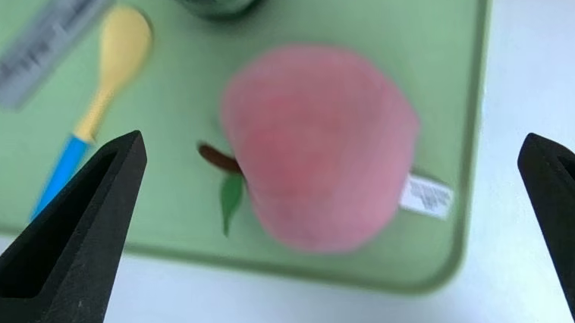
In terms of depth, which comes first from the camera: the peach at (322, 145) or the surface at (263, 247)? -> The peach at (322, 145)
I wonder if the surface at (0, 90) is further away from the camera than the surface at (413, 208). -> Yes
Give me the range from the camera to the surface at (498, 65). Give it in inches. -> ~12.4 inches
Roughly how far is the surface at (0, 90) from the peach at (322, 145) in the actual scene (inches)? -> ~10.8 inches
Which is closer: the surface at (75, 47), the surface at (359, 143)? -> The surface at (359, 143)
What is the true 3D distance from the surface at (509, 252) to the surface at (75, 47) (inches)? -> ~13.5 inches
